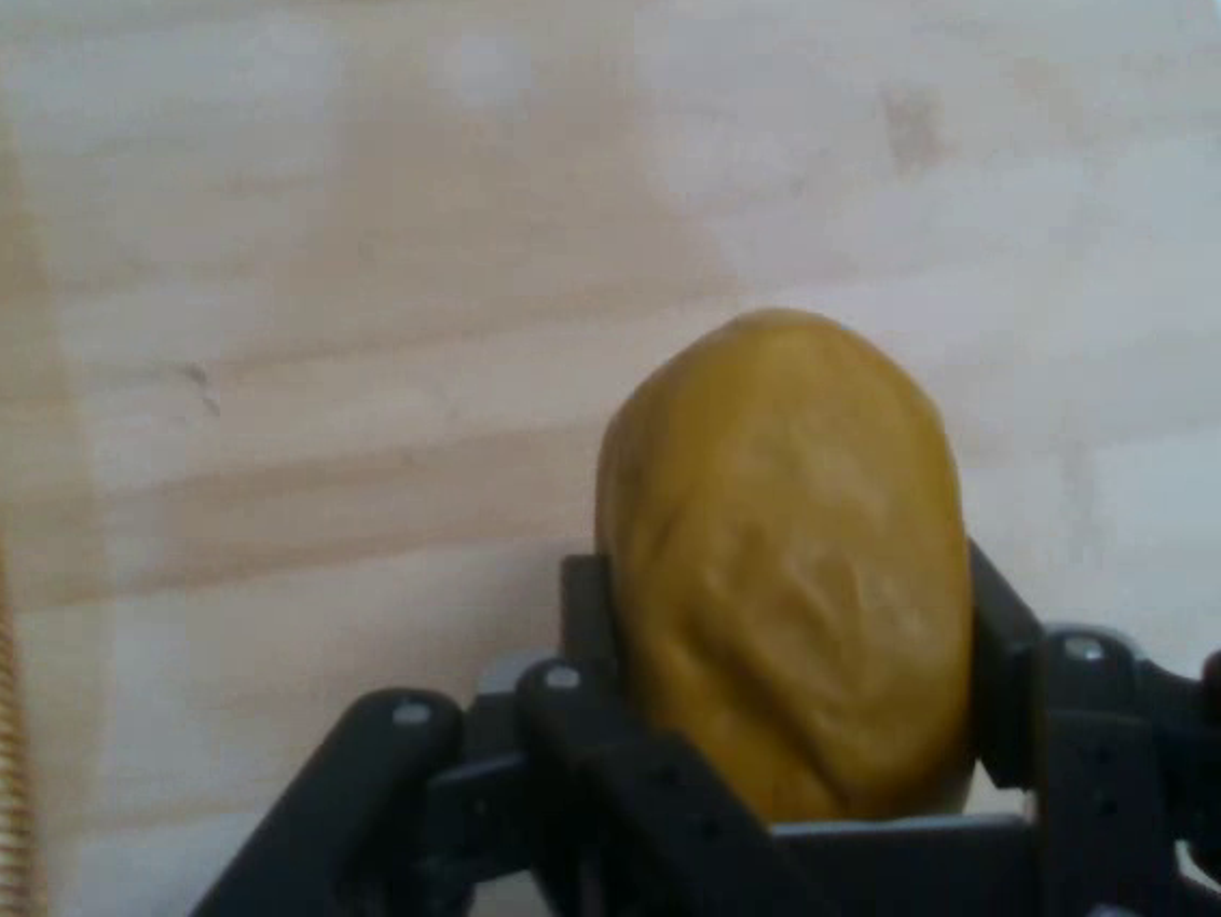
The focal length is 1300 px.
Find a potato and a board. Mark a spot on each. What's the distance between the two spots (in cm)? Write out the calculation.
Potato: at (790, 559), depth ~ 15.2 cm
Board: at (488, 206), depth ~ 31.2 cm
Difference in the image plane ~ 7.6 cm
Depth difference = 31.2 - 15.2 = 16.0 cm
Straight-line distance = sqrt(difference in the image plane**2 + depth difference**2) = sqrt(7.6**2 + 16.0**2) = 17.7 cm
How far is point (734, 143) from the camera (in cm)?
31.7
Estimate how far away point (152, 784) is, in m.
0.269
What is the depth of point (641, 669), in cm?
15.6
